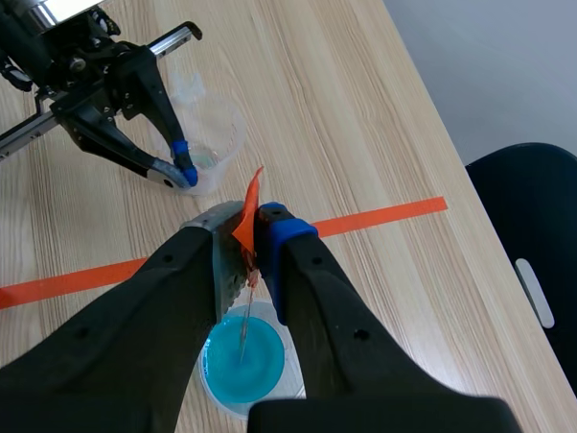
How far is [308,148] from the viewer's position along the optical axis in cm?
50.7

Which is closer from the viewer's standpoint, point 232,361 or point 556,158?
point 232,361

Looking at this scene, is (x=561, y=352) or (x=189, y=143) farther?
(x=561, y=352)

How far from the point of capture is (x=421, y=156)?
556mm

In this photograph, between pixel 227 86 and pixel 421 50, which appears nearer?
pixel 227 86

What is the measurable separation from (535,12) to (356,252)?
708mm

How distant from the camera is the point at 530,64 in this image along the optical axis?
2.829 ft

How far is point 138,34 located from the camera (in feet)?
1.629

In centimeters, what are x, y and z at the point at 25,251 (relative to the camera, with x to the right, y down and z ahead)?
(-26.2, 3.4, 37.1)

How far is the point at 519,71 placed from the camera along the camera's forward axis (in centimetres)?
88.7

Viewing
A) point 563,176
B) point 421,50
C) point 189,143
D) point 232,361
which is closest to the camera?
point 232,361

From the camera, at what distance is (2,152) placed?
0.225 meters

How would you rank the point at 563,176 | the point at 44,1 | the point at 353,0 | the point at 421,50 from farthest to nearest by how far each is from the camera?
the point at 421,50 > the point at 353,0 > the point at 563,176 > the point at 44,1

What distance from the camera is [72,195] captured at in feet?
1.320

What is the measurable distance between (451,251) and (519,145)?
21.3 centimetres

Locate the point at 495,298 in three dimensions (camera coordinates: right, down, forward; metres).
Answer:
(0.281, 0.111, 0.507)

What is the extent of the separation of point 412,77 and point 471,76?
0.446 meters

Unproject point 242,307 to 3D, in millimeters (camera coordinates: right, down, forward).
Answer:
(-49, 96, 397)

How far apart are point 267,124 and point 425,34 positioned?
2.038 ft

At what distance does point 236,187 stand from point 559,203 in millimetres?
468

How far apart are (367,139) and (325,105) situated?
0.259 ft

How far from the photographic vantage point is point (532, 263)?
0.585 meters

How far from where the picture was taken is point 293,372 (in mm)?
395
